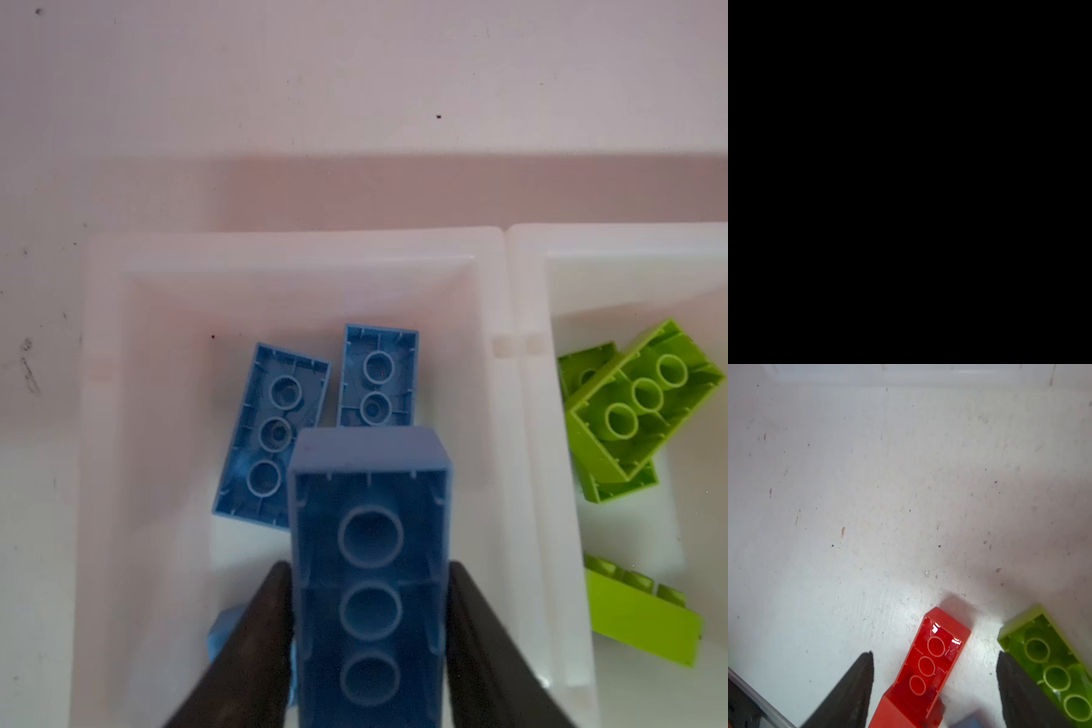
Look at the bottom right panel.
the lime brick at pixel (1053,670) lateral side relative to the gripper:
Right
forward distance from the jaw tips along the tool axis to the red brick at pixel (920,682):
3 centimeters
